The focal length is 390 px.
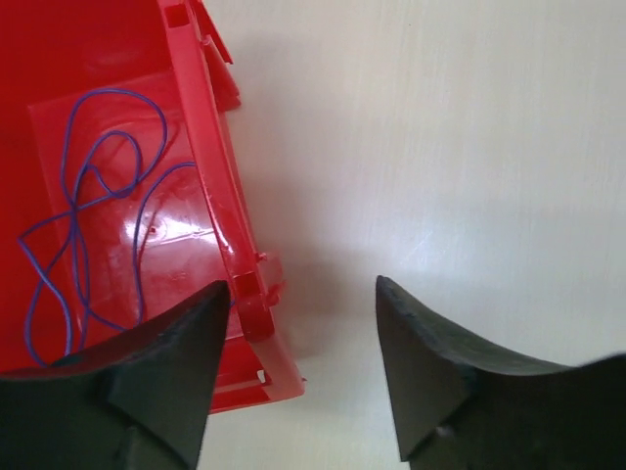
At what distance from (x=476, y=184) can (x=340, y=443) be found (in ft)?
0.496

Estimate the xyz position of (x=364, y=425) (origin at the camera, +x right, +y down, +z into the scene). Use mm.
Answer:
(26, 98, 200)

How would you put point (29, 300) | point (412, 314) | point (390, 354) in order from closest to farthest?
point (412, 314)
point (390, 354)
point (29, 300)

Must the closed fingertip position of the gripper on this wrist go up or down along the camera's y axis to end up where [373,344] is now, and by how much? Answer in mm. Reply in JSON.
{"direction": "down", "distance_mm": 36}

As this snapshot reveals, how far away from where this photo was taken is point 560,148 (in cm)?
19.5

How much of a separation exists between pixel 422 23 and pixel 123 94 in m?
0.156

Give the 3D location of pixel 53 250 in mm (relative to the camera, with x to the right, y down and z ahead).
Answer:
(-131, 6, 192)

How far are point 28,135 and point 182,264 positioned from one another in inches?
3.96

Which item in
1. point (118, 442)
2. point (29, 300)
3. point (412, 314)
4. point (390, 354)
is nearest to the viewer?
point (118, 442)

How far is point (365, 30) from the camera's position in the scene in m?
0.199

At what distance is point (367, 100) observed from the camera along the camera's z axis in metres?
0.199

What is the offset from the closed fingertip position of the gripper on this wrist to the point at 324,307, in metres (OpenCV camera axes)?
(0.010, 0.017, 0.051)

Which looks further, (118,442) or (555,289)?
(555,289)

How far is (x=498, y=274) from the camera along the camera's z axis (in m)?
0.197

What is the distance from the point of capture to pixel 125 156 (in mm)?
194

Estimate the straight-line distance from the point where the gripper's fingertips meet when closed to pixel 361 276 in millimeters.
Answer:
58

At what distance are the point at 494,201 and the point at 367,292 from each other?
8.0cm

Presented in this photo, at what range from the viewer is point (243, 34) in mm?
201

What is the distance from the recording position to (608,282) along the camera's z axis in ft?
0.640

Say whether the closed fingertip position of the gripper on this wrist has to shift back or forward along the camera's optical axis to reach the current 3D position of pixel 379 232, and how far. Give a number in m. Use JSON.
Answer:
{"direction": "forward", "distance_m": 0.050}

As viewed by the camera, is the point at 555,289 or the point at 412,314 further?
the point at 555,289

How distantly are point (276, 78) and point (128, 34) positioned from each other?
70 mm

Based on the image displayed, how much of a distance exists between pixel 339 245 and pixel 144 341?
12.6 cm

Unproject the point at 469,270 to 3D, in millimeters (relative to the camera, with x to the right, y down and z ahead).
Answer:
(79, 17, 198)

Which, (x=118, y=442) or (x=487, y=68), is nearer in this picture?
(x=118, y=442)

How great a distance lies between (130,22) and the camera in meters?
0.165

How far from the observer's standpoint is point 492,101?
197 millimetres
